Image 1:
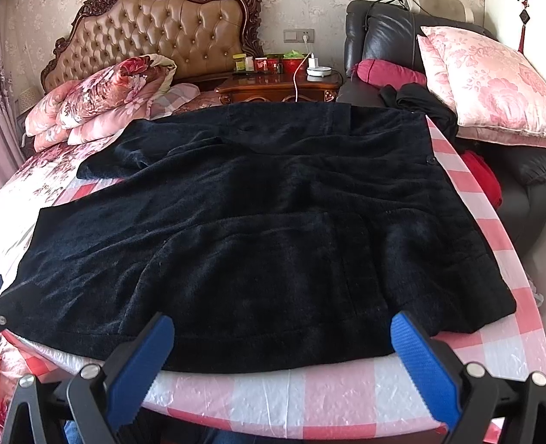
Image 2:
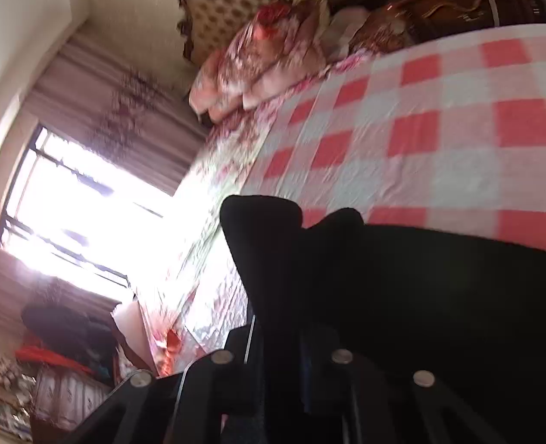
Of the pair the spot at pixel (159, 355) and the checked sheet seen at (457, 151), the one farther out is the spot at pixel (159, 355).
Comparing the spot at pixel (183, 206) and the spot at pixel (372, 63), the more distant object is the spot at pixel (183, 206).
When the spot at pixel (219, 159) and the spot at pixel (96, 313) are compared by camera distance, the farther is the spot at pixel (96, 313).
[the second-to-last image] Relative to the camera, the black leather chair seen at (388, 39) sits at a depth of 87 cm.
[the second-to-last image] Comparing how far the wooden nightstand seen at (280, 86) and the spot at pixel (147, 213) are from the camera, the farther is the wooden nightstand seen at (280, 86).
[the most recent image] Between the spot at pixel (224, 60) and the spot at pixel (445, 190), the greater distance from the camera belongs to the spot at pixel (224, 60).
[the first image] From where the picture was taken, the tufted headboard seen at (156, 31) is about 124 cm away.
